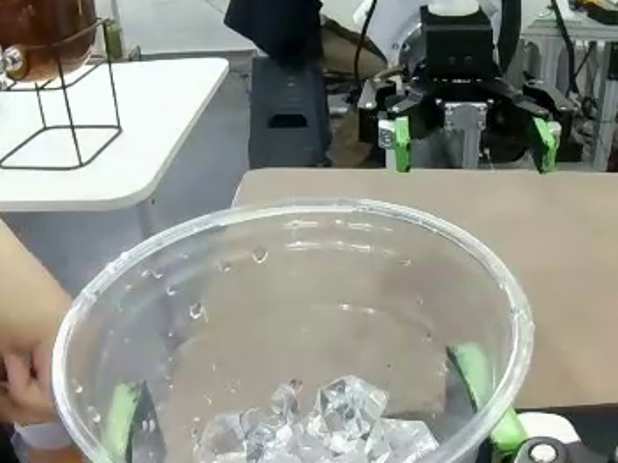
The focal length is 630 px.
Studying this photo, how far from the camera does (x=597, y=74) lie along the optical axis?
2199 millimetres

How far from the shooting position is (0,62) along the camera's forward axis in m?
0.70

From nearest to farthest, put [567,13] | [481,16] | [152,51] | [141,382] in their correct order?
[141,382]
[481,16]
[567,13]
[152,51]

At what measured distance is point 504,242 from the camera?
637mm

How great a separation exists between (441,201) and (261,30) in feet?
5.06

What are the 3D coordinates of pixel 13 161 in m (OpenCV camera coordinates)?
(-0.415, -0.097, 0.822)

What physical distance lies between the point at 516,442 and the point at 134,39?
383.7cm

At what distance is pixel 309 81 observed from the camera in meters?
2.21

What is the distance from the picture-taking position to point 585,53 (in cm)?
216.8

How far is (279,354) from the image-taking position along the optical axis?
0.16 m

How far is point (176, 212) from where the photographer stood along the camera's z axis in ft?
7.73

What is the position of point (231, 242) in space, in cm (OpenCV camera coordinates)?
(-1.9, 0.3, 15.8)

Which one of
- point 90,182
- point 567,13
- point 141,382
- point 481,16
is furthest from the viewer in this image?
point 567,13

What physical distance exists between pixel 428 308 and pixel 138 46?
3809mm

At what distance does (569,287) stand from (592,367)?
0.363 ft

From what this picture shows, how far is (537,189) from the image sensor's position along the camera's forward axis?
732mm

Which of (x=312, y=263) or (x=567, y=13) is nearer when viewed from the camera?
(x=312, y=263)

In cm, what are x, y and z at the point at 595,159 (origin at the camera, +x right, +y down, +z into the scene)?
(110.6, -27.2, 226.7)

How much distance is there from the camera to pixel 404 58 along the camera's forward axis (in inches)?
19.73

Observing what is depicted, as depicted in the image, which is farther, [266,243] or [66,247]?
[66,247]

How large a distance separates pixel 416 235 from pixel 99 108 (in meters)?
0.91

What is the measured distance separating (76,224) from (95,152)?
5.438 ft

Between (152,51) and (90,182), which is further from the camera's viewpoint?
(152,51)
